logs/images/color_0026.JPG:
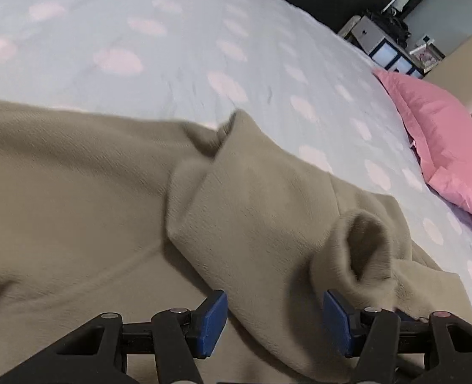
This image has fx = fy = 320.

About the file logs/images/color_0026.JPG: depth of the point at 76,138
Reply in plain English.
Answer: The z-distance from the camera to the point at 76,138 is 23 centimeters.
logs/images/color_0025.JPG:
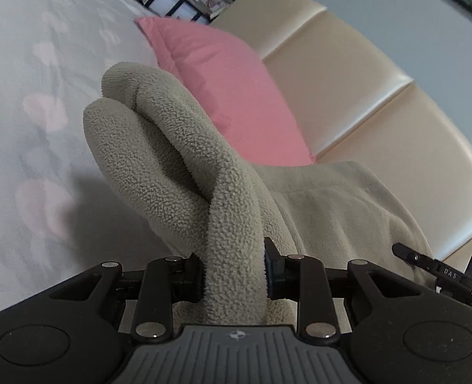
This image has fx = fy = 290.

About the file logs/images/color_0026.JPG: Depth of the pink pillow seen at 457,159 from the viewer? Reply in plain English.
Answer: The pink pillow seen at 457,159 lies at roughly 74 centimeters from the camera.
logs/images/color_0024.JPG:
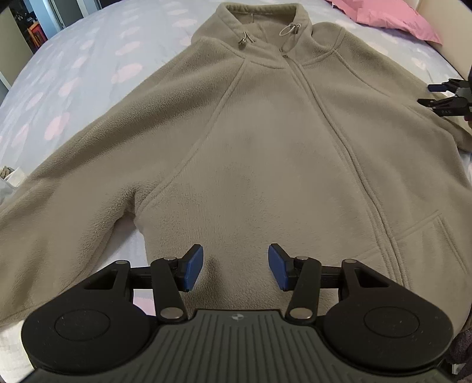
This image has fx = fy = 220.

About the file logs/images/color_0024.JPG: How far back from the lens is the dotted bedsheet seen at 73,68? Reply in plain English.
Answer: As far as I can tell, the dotted bedsheet seen at 73,68 is 41 centimeters from the camera.
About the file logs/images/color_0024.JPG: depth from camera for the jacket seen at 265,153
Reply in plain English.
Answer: From the lens, the jacket seen at 265,153 is about 24 centimeters away.
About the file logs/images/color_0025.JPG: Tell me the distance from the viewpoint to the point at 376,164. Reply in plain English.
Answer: The distance between the lens and the point at 376,164 is 73 centimeters.
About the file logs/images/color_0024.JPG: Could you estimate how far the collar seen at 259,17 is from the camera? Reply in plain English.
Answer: As far as I can tell, the collar seen at 259,17 is 37 centimeters from the camera.
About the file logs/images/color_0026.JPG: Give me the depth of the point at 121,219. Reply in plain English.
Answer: The camera is separated from the point at 121,219 by 23 centimeters.
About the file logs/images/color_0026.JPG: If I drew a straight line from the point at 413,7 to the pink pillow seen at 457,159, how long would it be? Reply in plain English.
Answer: Measured in 3D, the distance from the point at 413,7 to the pink pillow seen at 457,159 is 182 centimeters.
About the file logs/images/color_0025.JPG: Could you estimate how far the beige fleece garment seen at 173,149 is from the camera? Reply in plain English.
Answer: The z-distance from the camera to the beige fleece garment seen at 173,149 is 14 centimeters.
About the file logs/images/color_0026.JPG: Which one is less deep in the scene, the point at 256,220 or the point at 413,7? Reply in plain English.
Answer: In the comparison between the point at 256,220 and the point at 413,7, the closer to the camera is the point at 256,220.
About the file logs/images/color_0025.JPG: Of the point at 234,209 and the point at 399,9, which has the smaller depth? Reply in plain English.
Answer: The nearer to the camera, of the point at 234,209 and the point at 399,9, is the point at 234,209.
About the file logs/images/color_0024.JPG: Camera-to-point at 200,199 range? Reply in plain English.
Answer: The camera sees the point at 200,199 at a depth of 22 centimeters.
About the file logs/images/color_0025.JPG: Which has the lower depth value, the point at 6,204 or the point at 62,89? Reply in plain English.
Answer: Of the point at 62,89 and the point at 6,204, the one nearer the lens is the point at 6,204.
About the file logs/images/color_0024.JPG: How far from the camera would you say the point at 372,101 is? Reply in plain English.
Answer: In camera coordinates, the point at 372,101 has a depth of 28 centimeters.
